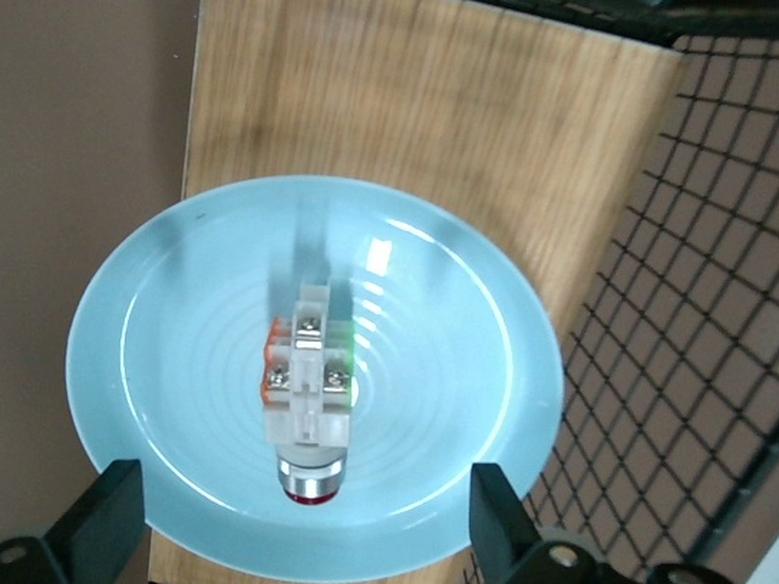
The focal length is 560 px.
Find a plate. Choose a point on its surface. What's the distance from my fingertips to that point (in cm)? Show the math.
Where the fingertips would meet: pixel (306, 493), depth ≈ 16.4 cm
Plate: pixel (456, 376), depth ≈ 22.0 cm
Forward = object depth − fingertip depth = 22.0 − 16.4 = 5.6 cm
Right of the fingertips ≈ 5.6 cm
Down from the fingertips ≈ -2.5 cm
Distance = √(forward² + right² + down²) = √(5.6² + 5.6² + (-2.5)²) = 8.3 cm
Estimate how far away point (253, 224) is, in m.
0.193
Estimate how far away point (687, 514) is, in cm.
45.5
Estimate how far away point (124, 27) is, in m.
0.316
